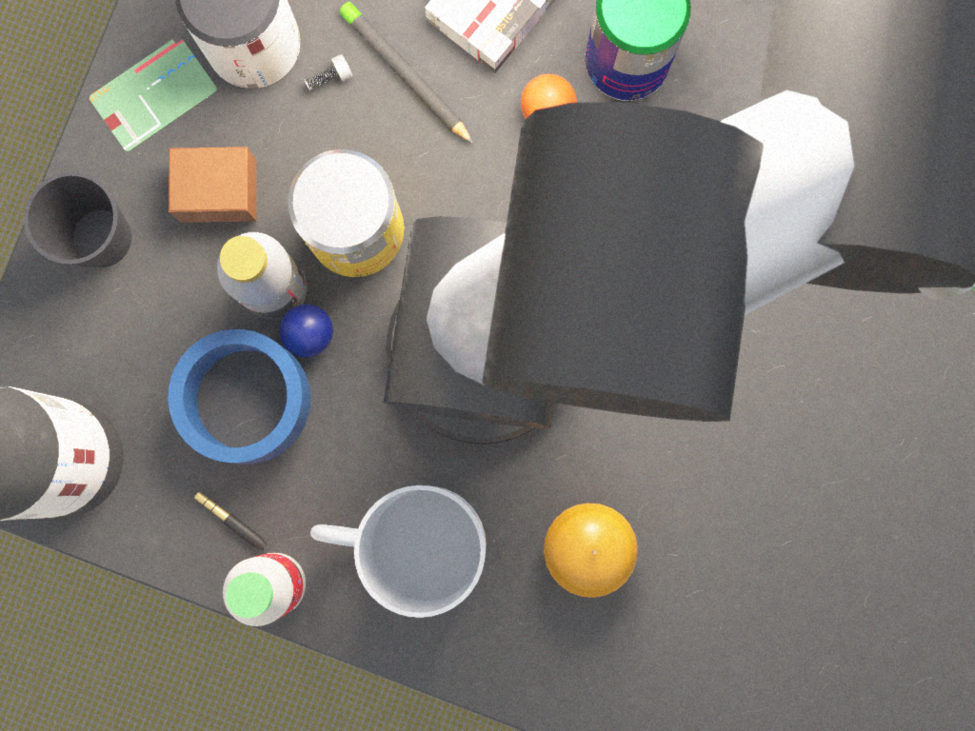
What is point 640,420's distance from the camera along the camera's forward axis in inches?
40.97

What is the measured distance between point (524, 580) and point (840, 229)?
0.508 m

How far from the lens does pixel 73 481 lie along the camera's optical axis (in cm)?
92.8

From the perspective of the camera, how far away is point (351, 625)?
1.027m

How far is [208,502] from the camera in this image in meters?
1.029

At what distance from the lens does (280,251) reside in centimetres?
95.2

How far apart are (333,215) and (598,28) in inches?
8.91

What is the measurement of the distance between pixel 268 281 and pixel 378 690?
823mm

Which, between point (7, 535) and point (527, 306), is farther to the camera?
point (7, 535)

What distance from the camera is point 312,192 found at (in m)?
0.946

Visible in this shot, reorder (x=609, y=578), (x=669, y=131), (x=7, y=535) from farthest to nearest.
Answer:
(x=7, y=535), (x=609, y=578), (x=669, y=131)

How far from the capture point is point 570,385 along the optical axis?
54.6cm

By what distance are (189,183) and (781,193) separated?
0.560 meters

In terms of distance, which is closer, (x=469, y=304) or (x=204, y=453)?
(x=469, y=304)

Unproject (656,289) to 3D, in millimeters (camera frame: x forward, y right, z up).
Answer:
(547, 68, 30)

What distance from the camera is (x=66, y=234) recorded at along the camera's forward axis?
1.039m

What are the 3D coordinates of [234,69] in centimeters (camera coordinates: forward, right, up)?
(101.5, -18.8, 21.9)

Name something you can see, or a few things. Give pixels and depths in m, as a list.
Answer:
- ball [306, 330]: 1.008 m
- bolt [336, 69]: 1.052 m
